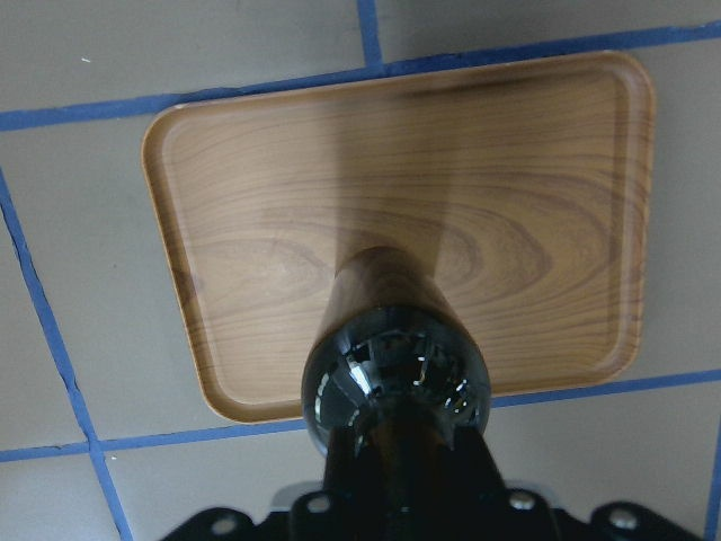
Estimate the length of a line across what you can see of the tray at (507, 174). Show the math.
Real size ≈ 31.5 cm
Edge pixels: (172, 268), (646, 212)
Size in pixels = sqrt((646 - 172)^2 + (268 - 212)^2) = 477 px
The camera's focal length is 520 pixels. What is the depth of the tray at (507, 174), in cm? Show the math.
Distance = focal length * real size / size in pixels = 520 * 31.5 / 477 = 34.3 cm
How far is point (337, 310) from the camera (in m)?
0.23
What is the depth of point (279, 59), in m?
0.31
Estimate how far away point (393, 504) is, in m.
0.12
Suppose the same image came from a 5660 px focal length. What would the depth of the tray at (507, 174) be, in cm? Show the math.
Distance = focal length * real size / size in pixels = 5660 * 31.5 / 477 = 373.8 cm
